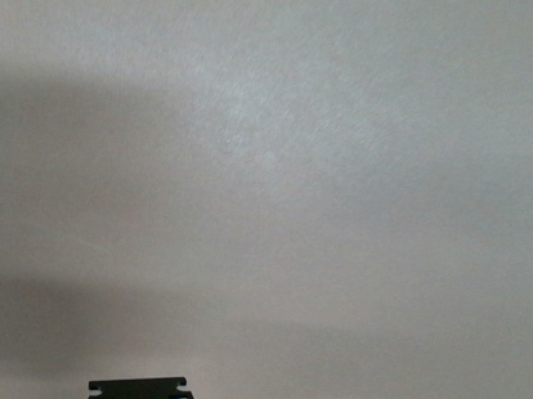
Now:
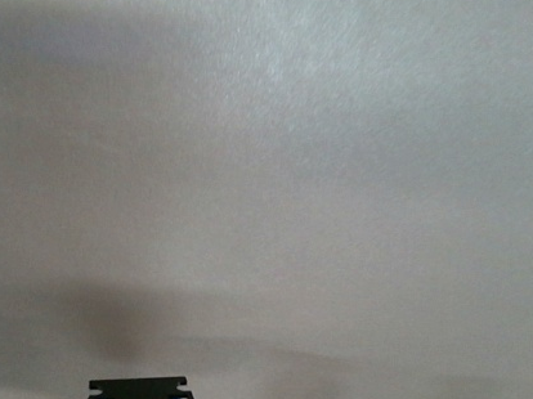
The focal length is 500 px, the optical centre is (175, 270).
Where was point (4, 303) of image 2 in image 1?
[16, 359]
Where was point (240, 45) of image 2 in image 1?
[192, 176]
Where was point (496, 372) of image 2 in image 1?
out of view
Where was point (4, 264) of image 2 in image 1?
[17, 329]
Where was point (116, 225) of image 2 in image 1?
[103, 301]
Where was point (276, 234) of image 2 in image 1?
[223, 308]
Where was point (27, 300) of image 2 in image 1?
[33, 357]
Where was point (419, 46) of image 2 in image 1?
[320, 177]
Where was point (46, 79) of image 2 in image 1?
[54, 198]
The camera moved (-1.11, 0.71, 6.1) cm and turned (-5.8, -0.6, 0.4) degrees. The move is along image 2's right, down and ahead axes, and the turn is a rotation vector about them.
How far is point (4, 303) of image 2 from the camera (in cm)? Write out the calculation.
In image 1: (16, 359)
Lens distortion: small
With the camera's turn undone = (16, 359) rotated by (5.8, 0.6, -0.4) degrees = (24, 308)
Parallax in x = 24 - 4 = 20 px
Pixels from centre = 24 - 175 = -151 px
Depth = (focal length · move right - pixels from centre · move ahead) / parallax = (500 · (-1.11) - (-151) · 6.1) / 20 = (-555 - (-921.1)) / 20 = 366.1 / 20 = 18.3 cm
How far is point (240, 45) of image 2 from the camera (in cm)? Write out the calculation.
In image 1: (192, 176)
Lens distortion: small
With the camera's turn undone = (192, 176) rotated by (5.8, 0.6, -0.4) degrees = (197, 122)
Parallax in y = 122 - 45 = 77 px
Pixels from centre = 122 - 270 = -148 px
Depth = (focal length · move down - pixels from centre · move ahead) / parallax = (500 · 0.71 - (-148) · 6.1) / 77 = (355 - (-902.8)) / 77 = 1257.8 / 77 = 16.3 cm
